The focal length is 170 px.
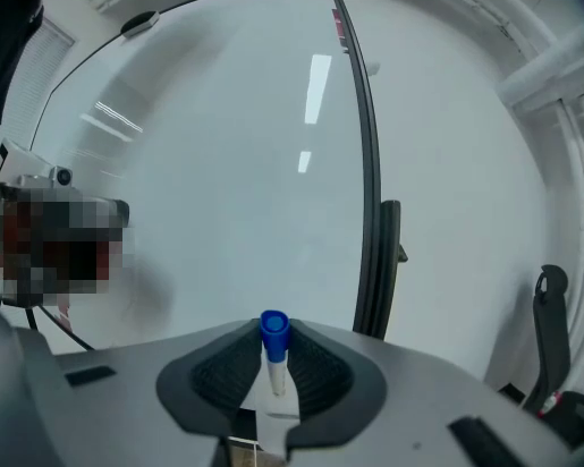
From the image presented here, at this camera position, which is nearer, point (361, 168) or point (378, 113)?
point (361, 168)

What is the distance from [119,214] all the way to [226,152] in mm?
146

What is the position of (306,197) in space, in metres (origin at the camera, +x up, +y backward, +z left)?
(0.041, -0.195, -0.017)

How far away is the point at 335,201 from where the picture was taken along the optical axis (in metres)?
0.195

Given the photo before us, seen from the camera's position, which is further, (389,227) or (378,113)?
(378,113)

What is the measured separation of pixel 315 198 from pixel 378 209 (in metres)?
0.072

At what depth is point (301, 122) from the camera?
0.636ft

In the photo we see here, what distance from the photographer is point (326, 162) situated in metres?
0.194

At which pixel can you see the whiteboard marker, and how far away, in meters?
(274, 345), 0.096 meters

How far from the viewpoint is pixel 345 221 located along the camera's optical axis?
19.5 centimetres

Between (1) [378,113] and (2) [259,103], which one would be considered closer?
(2) [259,103]

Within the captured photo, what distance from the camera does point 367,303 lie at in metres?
0.190

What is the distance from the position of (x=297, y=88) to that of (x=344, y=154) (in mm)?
114

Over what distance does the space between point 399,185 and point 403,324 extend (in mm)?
228

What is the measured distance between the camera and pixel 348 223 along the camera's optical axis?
0.639 ft

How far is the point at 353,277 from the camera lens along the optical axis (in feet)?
0.643

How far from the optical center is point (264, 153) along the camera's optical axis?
19.5 centimetres

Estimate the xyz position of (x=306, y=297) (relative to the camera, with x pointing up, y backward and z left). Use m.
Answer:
(-0.076, -0.197, -0.018)
